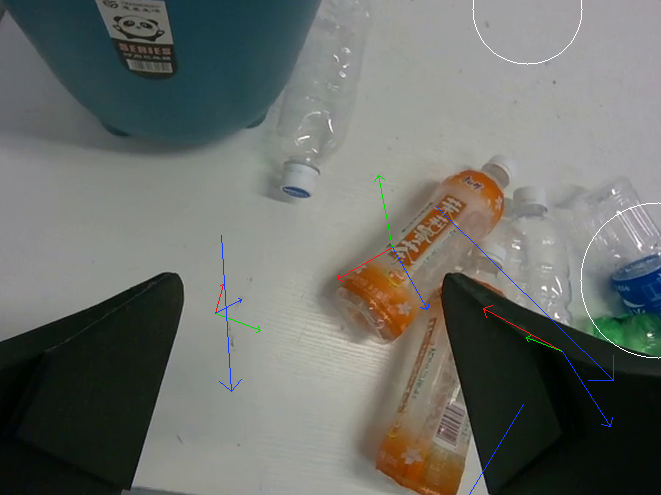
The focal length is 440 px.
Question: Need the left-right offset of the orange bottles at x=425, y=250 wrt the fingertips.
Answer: Should be 0.087 meters right.

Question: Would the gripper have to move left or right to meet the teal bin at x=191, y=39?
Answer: Confirmed: left.

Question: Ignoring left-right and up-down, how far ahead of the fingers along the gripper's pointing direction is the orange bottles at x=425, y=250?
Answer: 0.135 meters ahead.

